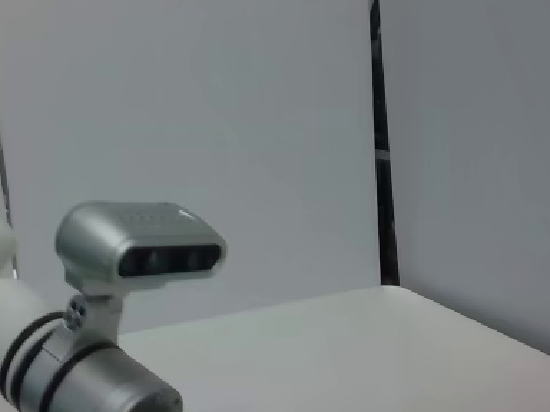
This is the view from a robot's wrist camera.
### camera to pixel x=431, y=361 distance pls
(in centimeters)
78 cm

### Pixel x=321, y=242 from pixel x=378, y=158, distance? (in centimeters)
12 cm

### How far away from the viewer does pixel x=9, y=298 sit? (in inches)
19 in

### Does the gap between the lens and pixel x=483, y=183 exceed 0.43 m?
yep

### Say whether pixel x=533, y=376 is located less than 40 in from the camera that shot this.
yep

